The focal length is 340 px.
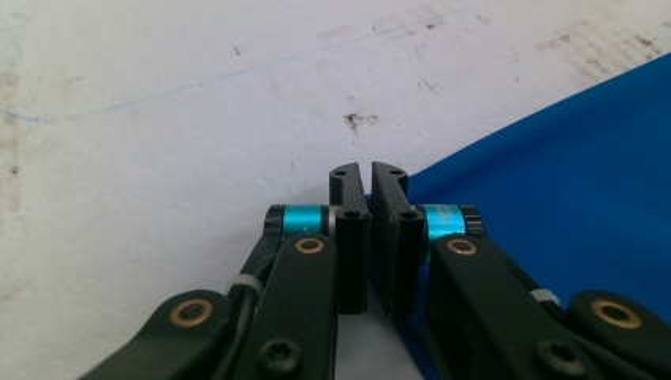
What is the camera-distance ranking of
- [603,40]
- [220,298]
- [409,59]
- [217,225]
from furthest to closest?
[603,40]
[409,59]
[217,225]
[220,298]

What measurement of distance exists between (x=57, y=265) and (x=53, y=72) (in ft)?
0.253

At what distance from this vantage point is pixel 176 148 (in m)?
0.117

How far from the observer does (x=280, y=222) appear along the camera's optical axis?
0.084 metres

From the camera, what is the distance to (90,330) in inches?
3.40

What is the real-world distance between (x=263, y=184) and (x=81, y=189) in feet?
0.181

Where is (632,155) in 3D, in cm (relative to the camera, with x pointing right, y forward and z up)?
(11.8, 13.4, 1.3)

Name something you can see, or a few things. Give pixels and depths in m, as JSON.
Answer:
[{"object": "blue cloth", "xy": [554, 197], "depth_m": 0.118}]

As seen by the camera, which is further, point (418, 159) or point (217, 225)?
point (418, 159)

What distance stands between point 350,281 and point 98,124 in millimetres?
102

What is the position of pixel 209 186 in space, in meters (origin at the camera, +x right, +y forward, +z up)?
(-0.040, 0.111, 0.001)

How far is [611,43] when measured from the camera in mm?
192

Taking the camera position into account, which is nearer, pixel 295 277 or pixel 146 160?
pixel 295 277

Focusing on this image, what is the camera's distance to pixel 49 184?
10.4 cm

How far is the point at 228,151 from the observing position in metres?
0.119

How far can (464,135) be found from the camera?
0.138 metres

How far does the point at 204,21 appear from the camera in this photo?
0.496 ft

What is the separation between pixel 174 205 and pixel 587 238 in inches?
5.14
